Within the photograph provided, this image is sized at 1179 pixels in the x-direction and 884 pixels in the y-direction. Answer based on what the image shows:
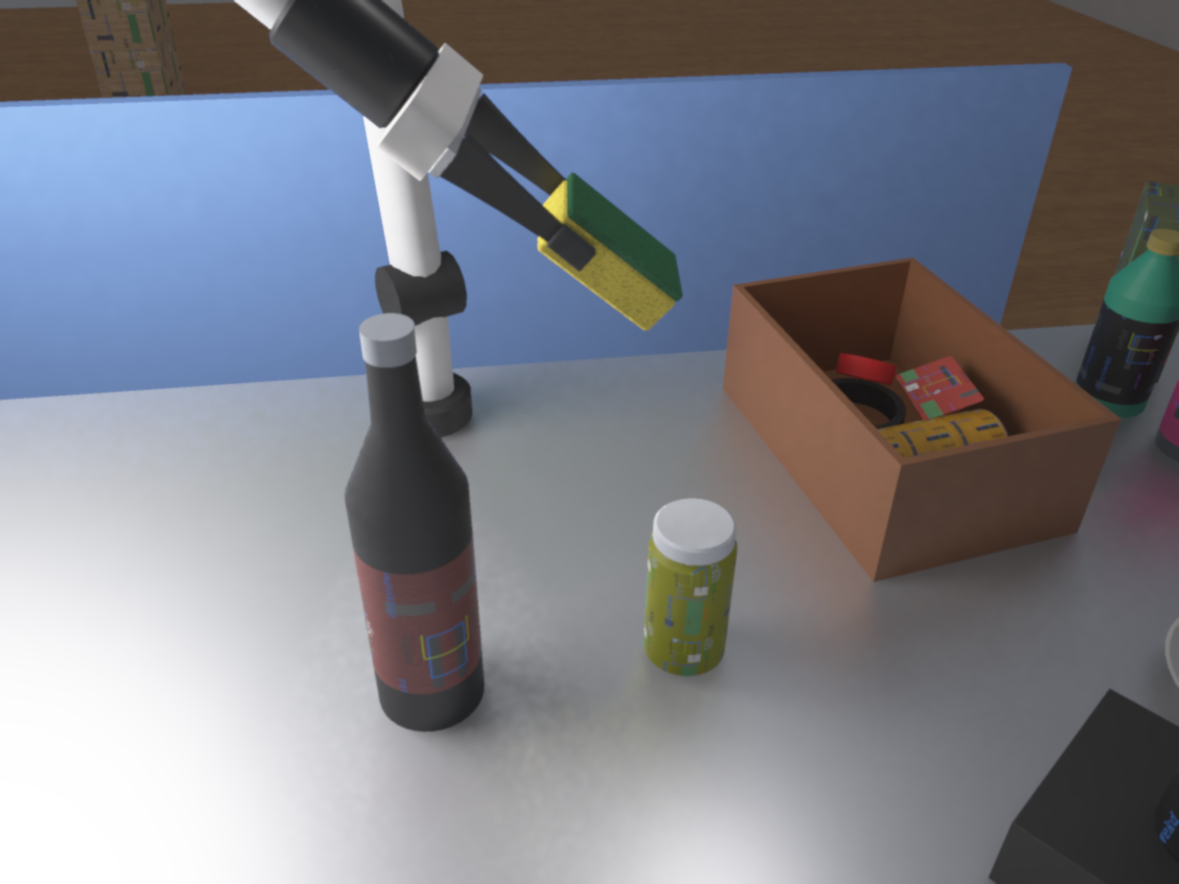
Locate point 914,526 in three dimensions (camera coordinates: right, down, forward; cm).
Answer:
(25.7, 6.7, 81.2)

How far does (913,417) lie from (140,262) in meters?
0.970

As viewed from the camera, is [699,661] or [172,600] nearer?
[699,661]

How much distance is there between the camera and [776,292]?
3.305 feet

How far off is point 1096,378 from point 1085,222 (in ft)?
7.037

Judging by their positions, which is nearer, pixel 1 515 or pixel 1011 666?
pixel 1011 666

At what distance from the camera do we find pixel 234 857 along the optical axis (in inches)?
25.05

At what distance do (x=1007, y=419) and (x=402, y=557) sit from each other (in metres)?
0.596

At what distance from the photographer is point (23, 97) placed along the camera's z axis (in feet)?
12.077

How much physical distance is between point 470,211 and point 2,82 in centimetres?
336.5

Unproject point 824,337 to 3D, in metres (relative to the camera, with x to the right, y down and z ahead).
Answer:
(0.243, -0.108, 1.060)

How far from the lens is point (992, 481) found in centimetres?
81.1

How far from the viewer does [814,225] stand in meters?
1.430

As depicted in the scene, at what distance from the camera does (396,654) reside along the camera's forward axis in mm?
670

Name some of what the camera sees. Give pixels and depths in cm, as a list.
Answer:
- jar [689, 586]: 69.5 cm
- sponge [619, 255]: 61.6 cm

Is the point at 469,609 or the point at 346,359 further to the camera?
the point at 346,359

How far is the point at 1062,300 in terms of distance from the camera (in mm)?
2524

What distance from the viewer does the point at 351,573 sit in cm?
84.0
